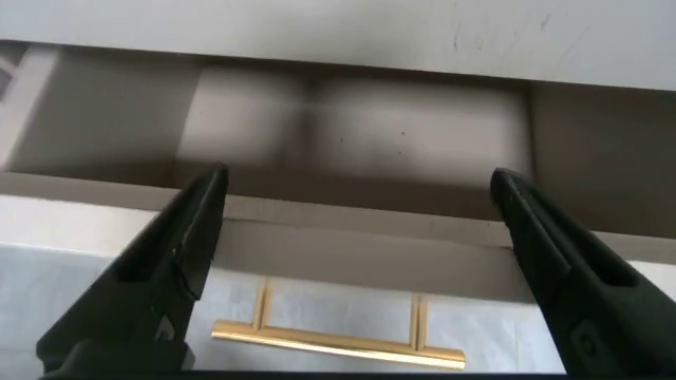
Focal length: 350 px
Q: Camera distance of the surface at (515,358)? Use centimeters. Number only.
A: 57.0
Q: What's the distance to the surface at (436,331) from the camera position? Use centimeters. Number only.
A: 59.3
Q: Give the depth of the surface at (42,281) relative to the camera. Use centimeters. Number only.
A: 67.7
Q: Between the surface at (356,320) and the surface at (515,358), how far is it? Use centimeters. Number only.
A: 27.1
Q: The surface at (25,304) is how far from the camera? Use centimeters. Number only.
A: 65.9
